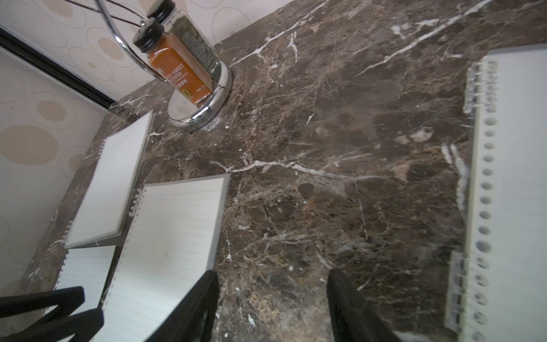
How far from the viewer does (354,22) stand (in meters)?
0.26

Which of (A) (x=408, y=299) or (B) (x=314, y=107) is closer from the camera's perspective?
(A) (x=408, y=299)

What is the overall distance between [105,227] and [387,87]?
480 millimetres

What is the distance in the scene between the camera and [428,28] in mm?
203

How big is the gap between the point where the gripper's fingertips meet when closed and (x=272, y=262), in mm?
95

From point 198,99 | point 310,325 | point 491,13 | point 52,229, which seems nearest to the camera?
point 310,325

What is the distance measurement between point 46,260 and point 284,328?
57.8cm

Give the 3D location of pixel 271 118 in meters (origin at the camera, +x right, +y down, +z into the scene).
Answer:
(0.000, -0.065, 0.261)

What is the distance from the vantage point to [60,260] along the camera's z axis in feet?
1.28

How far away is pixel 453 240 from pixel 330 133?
0.422 ft

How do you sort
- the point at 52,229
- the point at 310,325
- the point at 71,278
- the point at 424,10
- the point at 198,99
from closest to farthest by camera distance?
the point at 310,325 < the point at 424,10 < the point at 198,99 < the point at 71,278 < the point at 52,229

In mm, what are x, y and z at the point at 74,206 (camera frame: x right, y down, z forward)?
(-480, 84, 464)

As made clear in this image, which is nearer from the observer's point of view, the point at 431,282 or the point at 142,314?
the point at 431,282

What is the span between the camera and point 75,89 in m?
0.61

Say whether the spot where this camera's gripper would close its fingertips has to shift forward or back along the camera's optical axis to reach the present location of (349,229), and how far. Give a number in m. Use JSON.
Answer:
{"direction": "forward", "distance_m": 0.069}

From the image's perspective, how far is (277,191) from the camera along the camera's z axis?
21.2 centimetres

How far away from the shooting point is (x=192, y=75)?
28.5 centimetres

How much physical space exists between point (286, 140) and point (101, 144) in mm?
594

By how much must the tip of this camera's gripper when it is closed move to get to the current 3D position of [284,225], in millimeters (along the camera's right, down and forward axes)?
(12, 2, 98)

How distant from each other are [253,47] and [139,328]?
0.43 metres

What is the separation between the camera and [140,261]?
27.3cm

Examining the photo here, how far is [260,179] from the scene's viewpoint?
0.23 metres

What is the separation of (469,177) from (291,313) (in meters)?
0.17

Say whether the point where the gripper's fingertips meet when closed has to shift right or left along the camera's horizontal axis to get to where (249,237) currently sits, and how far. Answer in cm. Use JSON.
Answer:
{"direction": "left", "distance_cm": 2.5}

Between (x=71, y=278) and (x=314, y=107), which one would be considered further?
(x=71, y=278)

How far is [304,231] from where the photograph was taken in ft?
0.60

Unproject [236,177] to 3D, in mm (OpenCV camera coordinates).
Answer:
(-47, 10, 250)
